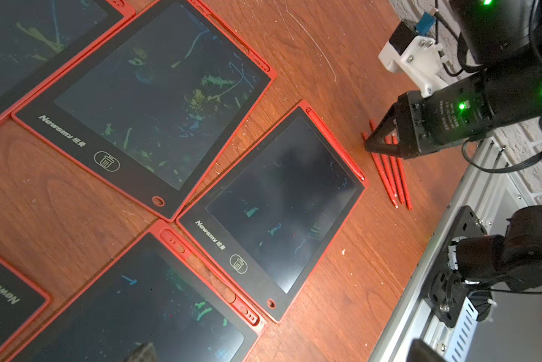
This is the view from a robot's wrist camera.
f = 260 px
**Question:** Forward gap along the approach axis between gripper tips and the writing tablet @ (143, 113)?
Options: 19 centimeters | 6 centimeters | 11 centimeters | 3 centimeters
**Answer:** 19 centimeters

**Question:** In the wrist-mounted camera's picture, how far above or below the tool's aim does the writing tablet @ (143, 113) appear?
Options: down: 5 centimeters | up: 5 centimeters
**Answer:** up: 5 centimeters

**Question:** State whether the writing tablet @ (143, 113) appears left or right of the gripper.
Options: right | left
**Answer:** left

